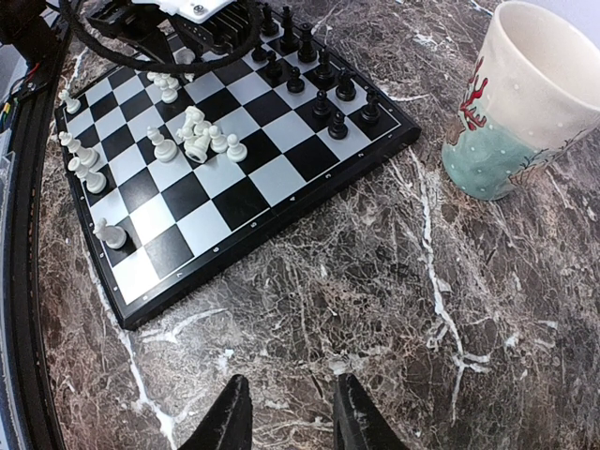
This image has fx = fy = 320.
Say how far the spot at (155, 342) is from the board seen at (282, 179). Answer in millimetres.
156 mm
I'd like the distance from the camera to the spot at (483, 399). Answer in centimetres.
18.3 cm
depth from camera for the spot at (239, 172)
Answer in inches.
9.4 in
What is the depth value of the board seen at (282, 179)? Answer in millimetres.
235 mm
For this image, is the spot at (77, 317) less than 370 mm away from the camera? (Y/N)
Y
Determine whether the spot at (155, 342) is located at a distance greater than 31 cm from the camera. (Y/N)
N
